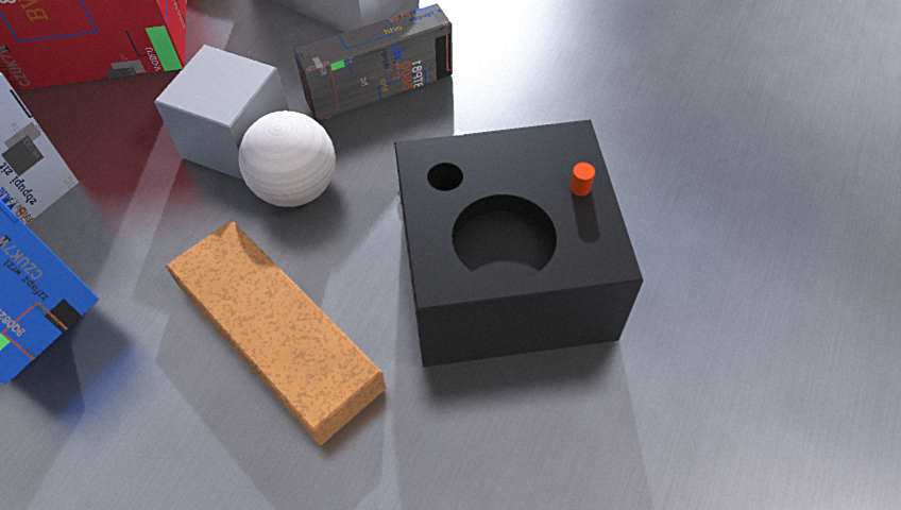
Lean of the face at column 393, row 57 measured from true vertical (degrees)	0°
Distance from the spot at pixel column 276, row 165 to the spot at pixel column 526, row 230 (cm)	10 cm
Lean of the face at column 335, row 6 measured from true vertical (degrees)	0°
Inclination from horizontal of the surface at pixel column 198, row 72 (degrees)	0°
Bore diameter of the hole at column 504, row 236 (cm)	4 cm
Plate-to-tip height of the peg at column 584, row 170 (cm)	1 cm
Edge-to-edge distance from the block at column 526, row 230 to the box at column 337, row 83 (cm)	6 cm
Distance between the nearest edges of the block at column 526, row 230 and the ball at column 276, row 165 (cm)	3 cm
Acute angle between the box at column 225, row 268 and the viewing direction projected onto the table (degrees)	43°
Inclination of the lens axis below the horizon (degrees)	58°
